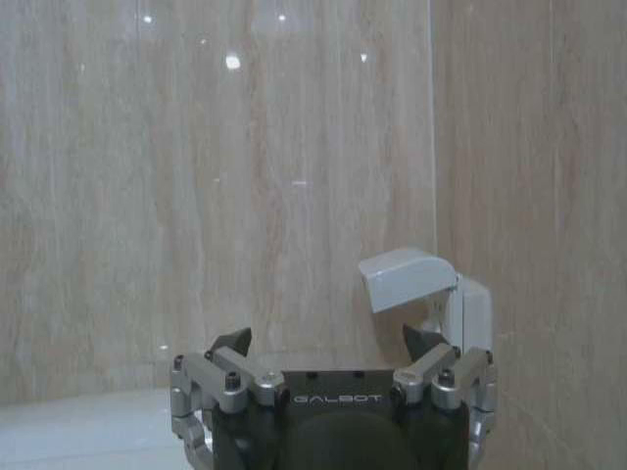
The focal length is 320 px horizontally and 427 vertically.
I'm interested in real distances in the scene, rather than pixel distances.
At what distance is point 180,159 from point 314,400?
457 millimetres

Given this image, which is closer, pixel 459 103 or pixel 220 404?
pixel 220 404

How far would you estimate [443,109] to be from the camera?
1.656ft

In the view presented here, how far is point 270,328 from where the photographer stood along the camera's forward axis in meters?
0.485

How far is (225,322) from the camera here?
487mm

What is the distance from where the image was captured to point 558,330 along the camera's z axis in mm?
298

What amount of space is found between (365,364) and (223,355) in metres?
0.376

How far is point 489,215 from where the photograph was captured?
40.6 cm

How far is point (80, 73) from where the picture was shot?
0.493 metres

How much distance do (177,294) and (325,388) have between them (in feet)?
1.397

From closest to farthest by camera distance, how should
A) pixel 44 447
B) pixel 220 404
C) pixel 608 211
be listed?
pixel 220 404, pixel 608 211, pixel 44 447

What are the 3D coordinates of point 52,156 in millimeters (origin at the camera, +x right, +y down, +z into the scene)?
(-410, -98, 487)

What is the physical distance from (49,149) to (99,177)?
0.266ft

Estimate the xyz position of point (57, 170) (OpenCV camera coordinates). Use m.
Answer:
(-0.402, -0.081, 0.486)

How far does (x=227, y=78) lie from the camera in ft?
1.640

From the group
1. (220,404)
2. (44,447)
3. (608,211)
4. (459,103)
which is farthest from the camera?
(459,103)

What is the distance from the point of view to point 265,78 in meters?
0.500

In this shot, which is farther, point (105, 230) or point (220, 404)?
point (105, 230)

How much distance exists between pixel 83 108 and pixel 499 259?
0.620 m

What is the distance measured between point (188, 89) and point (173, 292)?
0.239m

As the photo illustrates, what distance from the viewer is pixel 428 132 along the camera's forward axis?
50.2 centimetres

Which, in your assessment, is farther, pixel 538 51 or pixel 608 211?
pixel 538 51

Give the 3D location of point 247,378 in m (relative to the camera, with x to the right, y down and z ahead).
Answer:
(-0.027, 0.040, 0.124)
